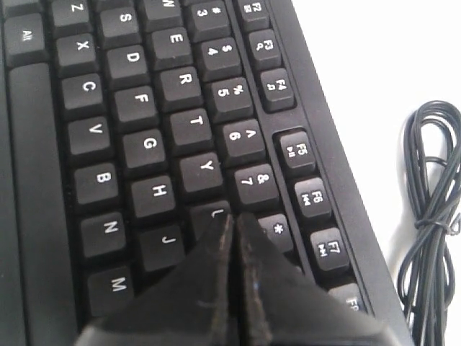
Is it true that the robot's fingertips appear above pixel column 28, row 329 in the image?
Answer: Yes.
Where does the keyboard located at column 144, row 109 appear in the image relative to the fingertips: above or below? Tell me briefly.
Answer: In the image, the keyboard located at column 144, row 109 is above the fingertips.
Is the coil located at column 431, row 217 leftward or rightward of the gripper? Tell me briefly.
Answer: Right, as far as I can tell.
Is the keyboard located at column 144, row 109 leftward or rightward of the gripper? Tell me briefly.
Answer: Left, as far as I can tell.
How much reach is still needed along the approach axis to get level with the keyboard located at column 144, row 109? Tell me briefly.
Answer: 1.5 inches or so.
